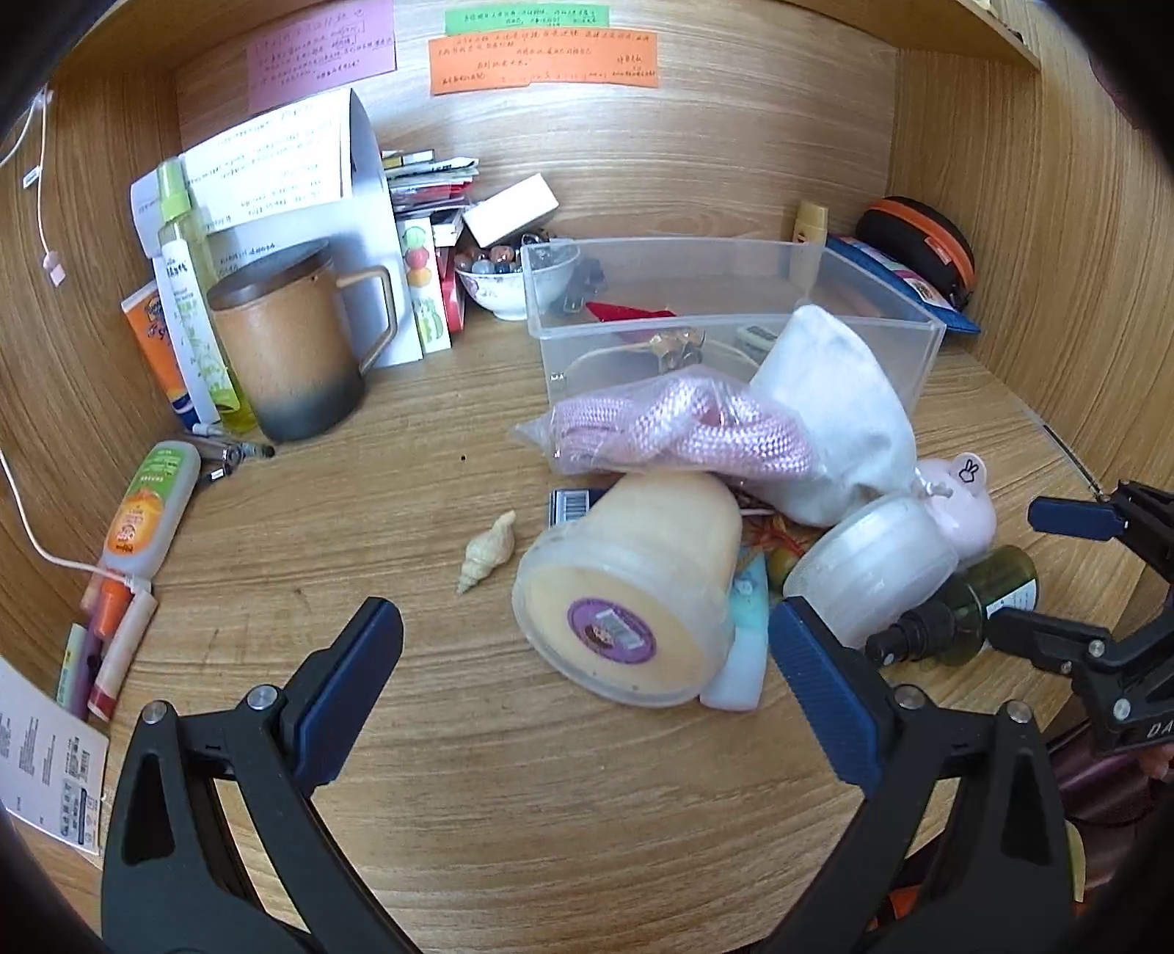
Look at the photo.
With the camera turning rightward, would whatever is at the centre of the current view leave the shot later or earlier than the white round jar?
earlier
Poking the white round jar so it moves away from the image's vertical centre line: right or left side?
left
